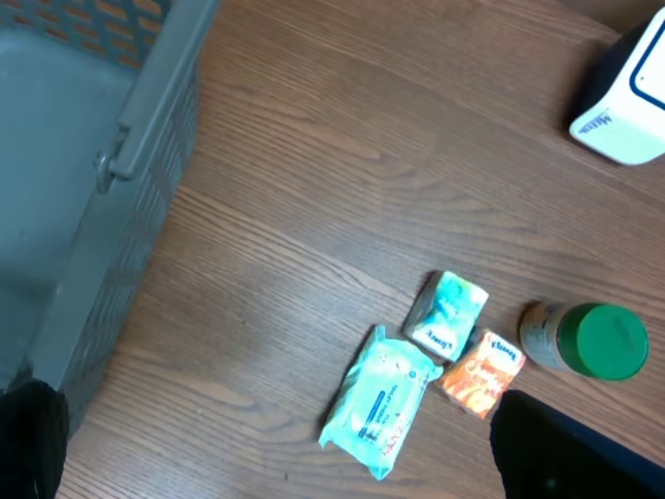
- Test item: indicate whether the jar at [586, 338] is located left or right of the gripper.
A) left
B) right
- B
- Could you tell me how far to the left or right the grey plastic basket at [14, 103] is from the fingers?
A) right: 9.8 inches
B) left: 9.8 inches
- B
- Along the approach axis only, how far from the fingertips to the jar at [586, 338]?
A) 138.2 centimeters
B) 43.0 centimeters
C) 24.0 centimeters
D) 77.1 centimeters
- C
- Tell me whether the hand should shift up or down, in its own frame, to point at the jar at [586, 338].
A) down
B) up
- A
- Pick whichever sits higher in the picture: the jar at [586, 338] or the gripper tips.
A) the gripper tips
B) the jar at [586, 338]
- B
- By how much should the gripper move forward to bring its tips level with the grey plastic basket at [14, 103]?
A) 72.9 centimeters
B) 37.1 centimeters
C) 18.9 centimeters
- B
